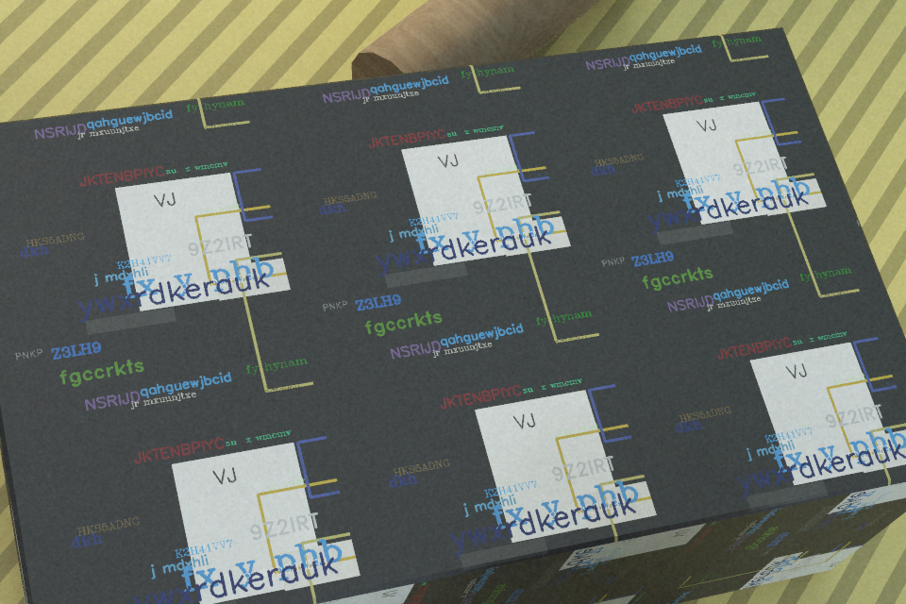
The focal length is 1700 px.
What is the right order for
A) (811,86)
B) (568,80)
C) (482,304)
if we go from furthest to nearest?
1. (811,86)
2. (568,80)
3. (482,304)

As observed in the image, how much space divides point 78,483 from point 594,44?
0.621ft

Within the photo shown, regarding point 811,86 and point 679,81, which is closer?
point 679,81

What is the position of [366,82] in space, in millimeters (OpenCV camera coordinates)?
(-16, -41, 321)

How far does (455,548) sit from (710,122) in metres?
0.103

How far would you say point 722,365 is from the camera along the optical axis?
0.309 metres

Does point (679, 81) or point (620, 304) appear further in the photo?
point (679, 81)

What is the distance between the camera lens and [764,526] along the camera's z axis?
309 millimetres

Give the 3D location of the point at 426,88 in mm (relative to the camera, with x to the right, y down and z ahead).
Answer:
(-5, -41, 323)

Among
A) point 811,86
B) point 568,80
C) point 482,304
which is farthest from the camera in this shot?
point 811,86

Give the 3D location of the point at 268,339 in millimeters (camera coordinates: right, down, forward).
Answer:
(-32, 6, 294)

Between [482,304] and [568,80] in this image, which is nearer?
[482,304]

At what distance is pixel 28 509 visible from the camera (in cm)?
27.4

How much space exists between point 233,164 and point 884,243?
0.561 ft

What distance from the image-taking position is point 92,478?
0.912 ft

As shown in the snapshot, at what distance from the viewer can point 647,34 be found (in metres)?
0.417

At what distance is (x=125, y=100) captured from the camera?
38.2 centimetres

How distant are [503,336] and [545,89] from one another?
0.177ft

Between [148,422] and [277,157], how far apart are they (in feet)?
0.186

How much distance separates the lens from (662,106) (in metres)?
0.331

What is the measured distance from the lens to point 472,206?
0.314 meters

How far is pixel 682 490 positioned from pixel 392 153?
0.081 meters

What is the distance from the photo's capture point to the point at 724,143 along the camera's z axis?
1.083 feet
